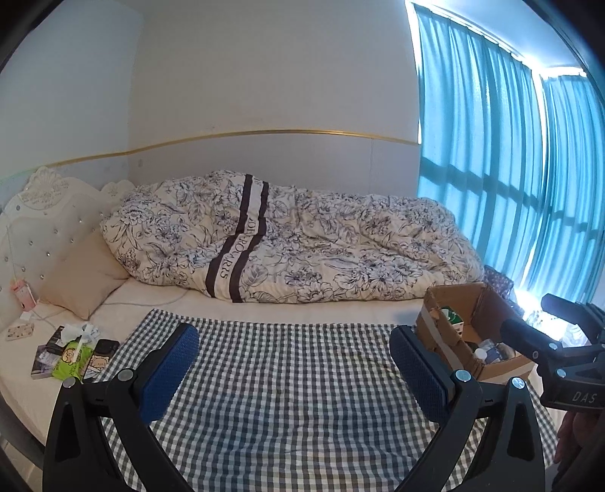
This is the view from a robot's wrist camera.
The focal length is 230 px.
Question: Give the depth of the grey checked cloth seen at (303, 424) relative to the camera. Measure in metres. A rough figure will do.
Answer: Approximately 0.35 metres

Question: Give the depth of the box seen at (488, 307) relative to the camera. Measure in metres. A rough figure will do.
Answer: Approximately 0.46 metres

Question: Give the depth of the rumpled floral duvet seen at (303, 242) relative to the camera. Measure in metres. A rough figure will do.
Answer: Approximately 0.95 metres

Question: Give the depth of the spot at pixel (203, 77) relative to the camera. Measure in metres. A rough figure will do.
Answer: Approximately 1.11 metres

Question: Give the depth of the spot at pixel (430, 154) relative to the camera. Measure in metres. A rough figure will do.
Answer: Approximately 1.27 metres

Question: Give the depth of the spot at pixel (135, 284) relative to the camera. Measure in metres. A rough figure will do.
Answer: Approximately 0.78 metres

